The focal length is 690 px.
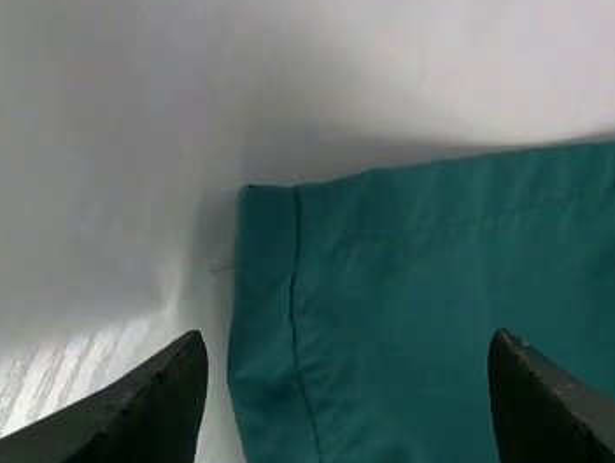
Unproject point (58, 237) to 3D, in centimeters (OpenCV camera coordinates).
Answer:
(-5.2, 0.1, 14.3)

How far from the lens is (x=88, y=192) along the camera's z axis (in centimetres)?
14.3

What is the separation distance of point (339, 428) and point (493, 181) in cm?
8.7

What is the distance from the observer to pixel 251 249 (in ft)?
0.515

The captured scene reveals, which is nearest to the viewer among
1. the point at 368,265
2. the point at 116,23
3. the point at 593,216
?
the point at 116,23

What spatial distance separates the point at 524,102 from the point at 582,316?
0.081m

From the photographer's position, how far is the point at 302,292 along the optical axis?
0.529 feet

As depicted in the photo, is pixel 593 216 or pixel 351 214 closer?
pixel 351 214

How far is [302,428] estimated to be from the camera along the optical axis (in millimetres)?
162

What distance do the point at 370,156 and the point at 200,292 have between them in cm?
5.6

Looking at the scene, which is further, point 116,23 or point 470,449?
point 470,449

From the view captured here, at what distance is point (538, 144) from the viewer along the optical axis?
0.214 metres

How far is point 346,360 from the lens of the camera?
6.68 inches

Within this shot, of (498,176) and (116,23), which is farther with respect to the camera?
(498,176)

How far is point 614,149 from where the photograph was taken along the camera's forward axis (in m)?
0.228

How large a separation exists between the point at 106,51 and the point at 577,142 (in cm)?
15.6

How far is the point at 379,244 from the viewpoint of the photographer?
0.579 ft

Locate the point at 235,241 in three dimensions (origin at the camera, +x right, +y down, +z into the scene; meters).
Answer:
(-0.017, 0.003, 0.162)

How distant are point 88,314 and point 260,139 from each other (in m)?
0.055

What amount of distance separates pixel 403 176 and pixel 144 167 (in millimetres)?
66

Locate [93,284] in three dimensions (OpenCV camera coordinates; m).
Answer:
(-0.047, 0.012, 0.150)

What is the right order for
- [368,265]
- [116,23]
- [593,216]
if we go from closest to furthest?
[116,23] → [368,265] → [593,216]

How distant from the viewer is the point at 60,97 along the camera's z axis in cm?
13.5
